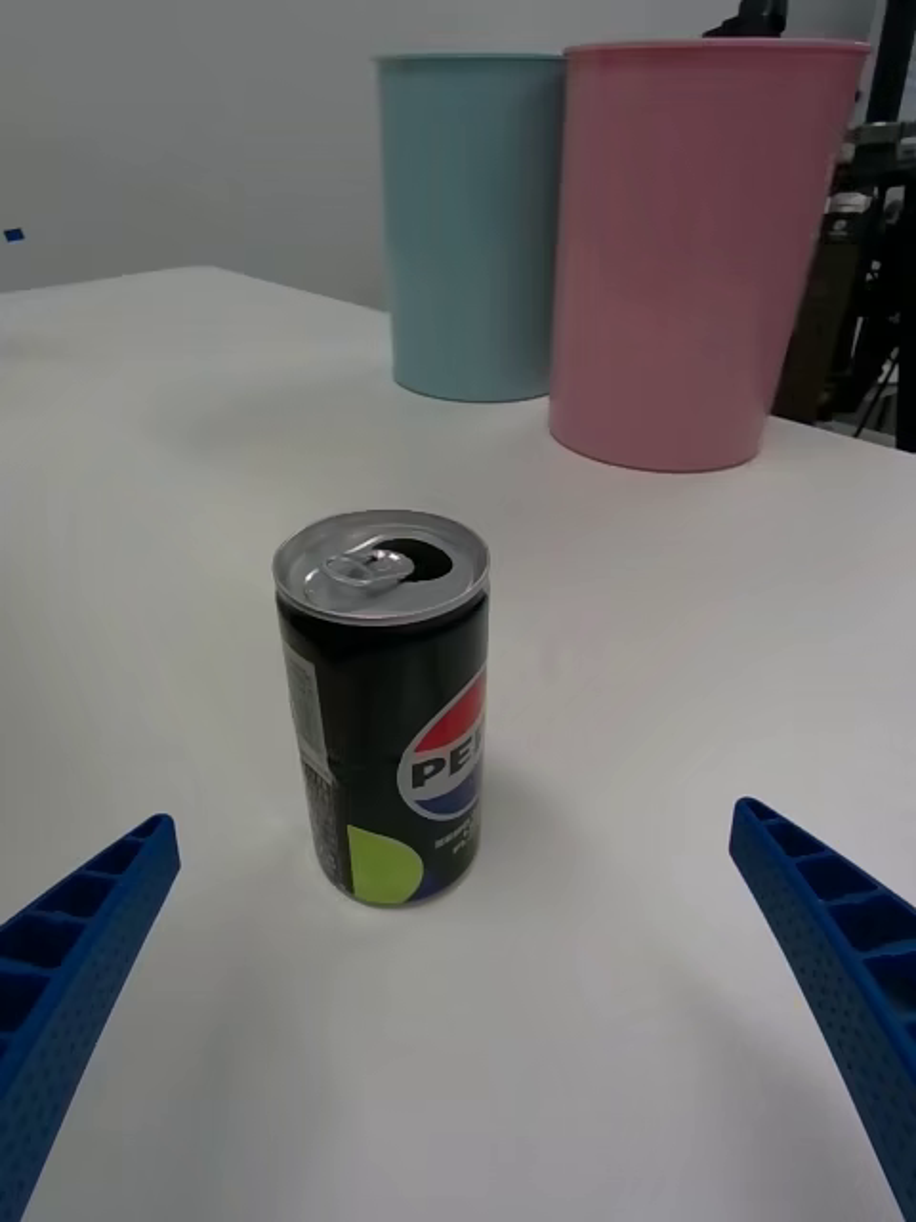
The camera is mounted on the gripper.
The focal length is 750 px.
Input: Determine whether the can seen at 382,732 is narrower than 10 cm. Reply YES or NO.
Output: YES
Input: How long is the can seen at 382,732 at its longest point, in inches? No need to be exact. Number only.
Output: 4
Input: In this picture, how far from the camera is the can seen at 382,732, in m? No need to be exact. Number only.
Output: 0.18
